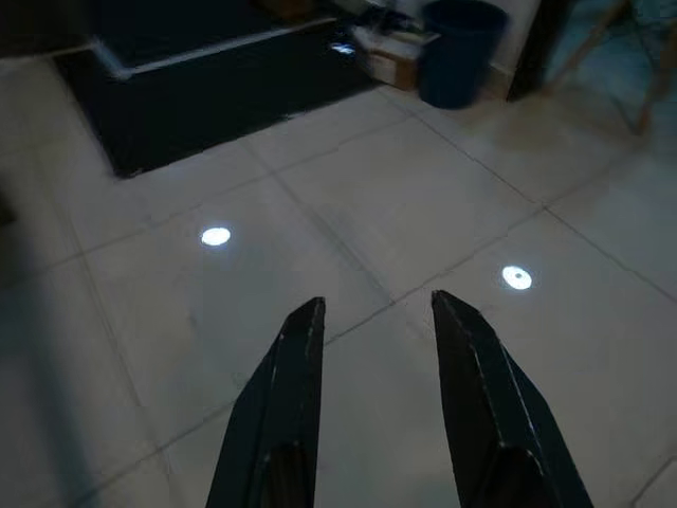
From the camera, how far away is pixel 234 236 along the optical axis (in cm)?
103.7

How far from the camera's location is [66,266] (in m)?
0.969

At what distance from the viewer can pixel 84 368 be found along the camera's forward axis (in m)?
0.832

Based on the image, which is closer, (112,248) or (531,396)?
(531,396)

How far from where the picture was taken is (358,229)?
106.2 centimetres

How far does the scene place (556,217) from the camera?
1.112m

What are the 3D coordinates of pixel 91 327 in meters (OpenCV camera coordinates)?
(-0.515, 0.150, 0.880)

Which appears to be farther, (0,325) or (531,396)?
(0,325)

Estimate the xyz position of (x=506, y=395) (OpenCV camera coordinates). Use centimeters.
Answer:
(2.8, 2.4, 7.3)

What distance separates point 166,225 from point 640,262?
3.756 ft

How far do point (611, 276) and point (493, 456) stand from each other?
109.9cm

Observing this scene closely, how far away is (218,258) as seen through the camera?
992mm

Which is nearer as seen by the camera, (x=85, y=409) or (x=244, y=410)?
(x=244, y=410)

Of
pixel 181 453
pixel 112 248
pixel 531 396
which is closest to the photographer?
pixel 531 396

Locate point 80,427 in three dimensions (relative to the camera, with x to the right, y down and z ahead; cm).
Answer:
(-47.4, 31.2, 77.7)

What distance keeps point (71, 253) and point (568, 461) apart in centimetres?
113.8

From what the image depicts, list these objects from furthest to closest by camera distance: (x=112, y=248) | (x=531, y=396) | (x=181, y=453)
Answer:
(x=112, y=248), (x=181, y=453), (x=531, y=396)

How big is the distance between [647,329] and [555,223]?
319mm

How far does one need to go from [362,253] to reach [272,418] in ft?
3.099

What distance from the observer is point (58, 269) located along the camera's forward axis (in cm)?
96.3

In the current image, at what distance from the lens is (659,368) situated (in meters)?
0.859

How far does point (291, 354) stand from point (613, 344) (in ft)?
3.258

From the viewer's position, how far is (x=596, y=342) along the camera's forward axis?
2.896 feet
